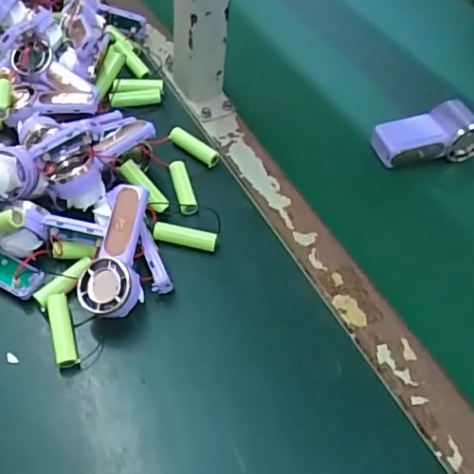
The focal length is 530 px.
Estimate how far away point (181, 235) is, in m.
0.416
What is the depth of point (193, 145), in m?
0.475
